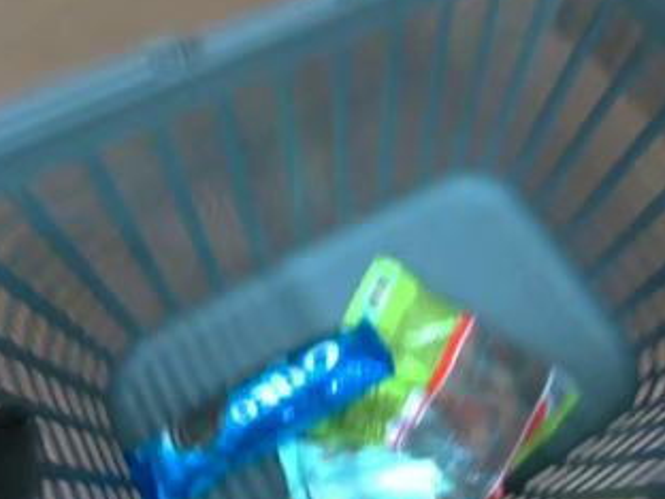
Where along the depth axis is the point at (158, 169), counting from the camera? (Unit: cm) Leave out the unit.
38.9
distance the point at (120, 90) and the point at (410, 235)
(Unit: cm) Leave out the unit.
29.6
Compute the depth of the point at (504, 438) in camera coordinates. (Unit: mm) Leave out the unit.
460
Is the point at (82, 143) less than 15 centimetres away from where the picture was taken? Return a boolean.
false
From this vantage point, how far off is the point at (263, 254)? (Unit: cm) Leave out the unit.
52.4
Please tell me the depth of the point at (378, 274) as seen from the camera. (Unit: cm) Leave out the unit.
55.1
